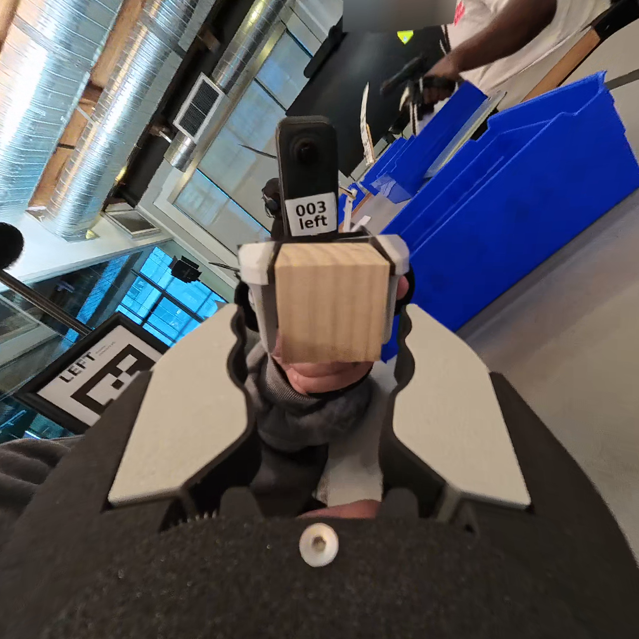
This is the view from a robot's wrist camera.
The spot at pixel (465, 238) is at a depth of 29.6 centimetres.
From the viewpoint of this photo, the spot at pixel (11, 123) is 223.1 centimetres away.
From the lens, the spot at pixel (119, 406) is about 7.8 centimetres away.
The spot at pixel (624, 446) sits 16.1 centimetres from the camera.
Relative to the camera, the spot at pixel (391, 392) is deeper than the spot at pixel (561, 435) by 17.0 centimetres.
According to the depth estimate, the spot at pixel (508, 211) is 28.6 centimetres from the camera.
